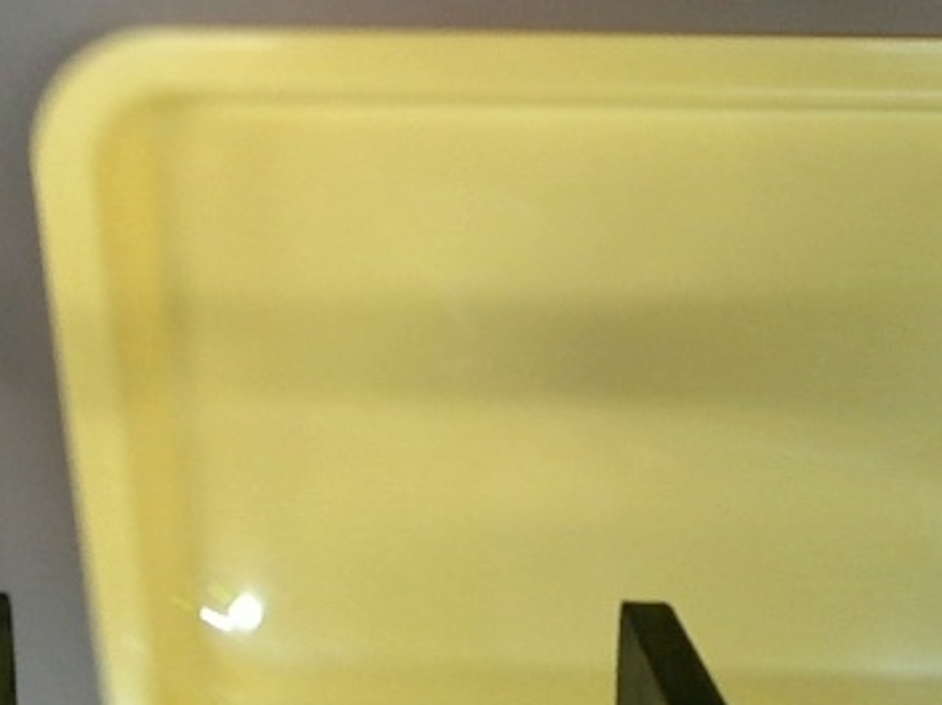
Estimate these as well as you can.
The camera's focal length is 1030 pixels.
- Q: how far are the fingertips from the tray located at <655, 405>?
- approx. 171 mm
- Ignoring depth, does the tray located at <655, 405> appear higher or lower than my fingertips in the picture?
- higher
